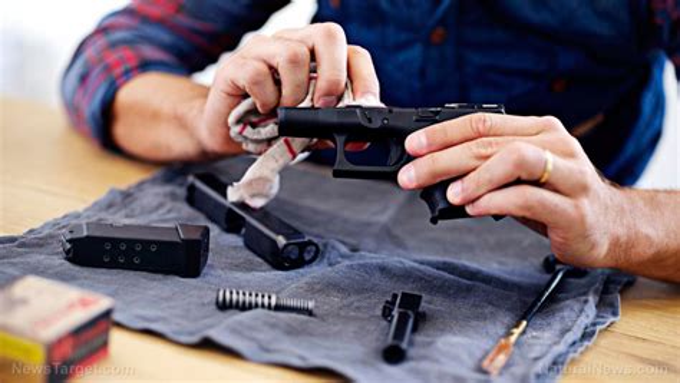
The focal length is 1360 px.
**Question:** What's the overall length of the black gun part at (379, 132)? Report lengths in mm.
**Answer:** 155 millimeters

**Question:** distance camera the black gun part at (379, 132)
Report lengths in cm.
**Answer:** 94.5 centimeters

